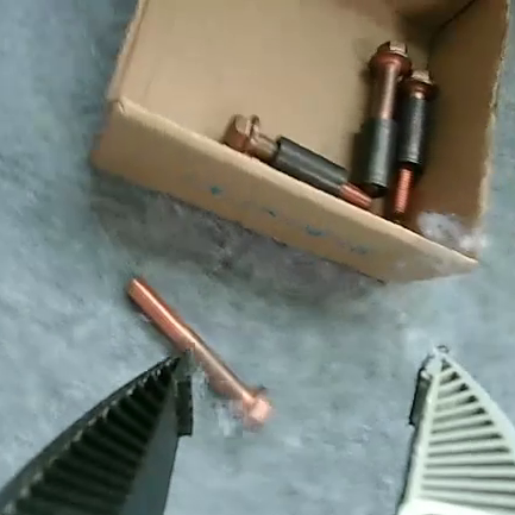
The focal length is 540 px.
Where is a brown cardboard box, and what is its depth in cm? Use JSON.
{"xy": [236, 192], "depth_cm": 20.0}
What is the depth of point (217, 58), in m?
0.243
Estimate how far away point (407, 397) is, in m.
0.253
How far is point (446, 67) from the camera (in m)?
0.274
